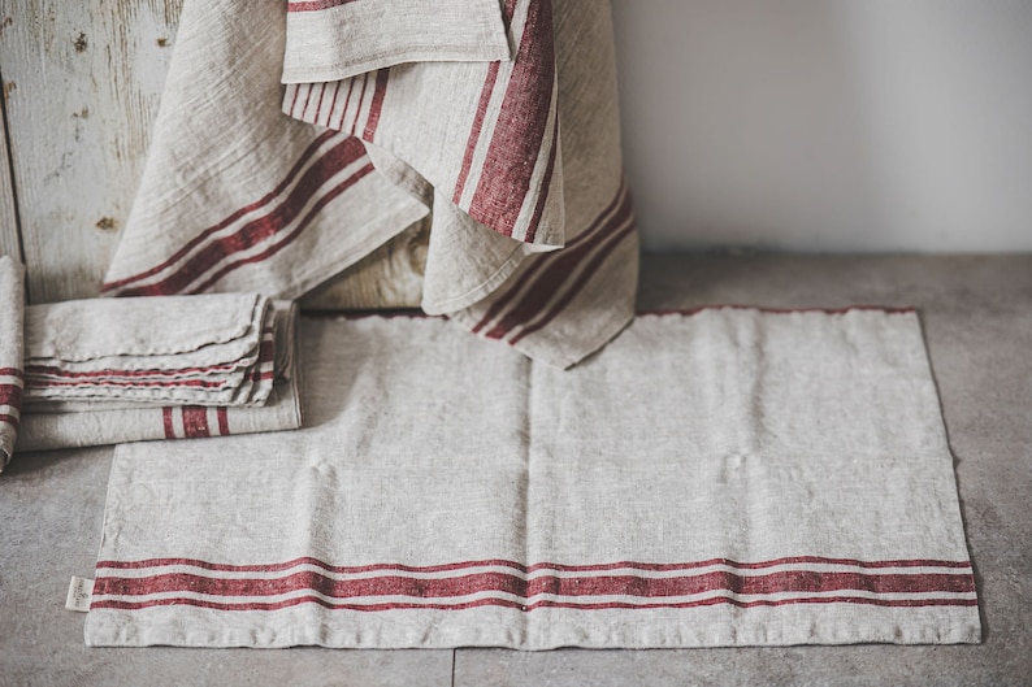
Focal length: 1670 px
camera range to the linen bath mat located at <560, 496>: 1.37 m
depth reading for point <186, 220>: 1.44 m
Euclidean distance the folded linen towel located at <172, 416> to the stack of folded towels located at <150, 351>: 0.06 m
point-to-point distance the linen bath mat located at <560, 496>–point <918, 392>: 0.34 m
sensor-to-folded linen towel located at <172, 416> distance: 1.40 m
d(point <35, 569>, point <277, 214>): 0.36 m
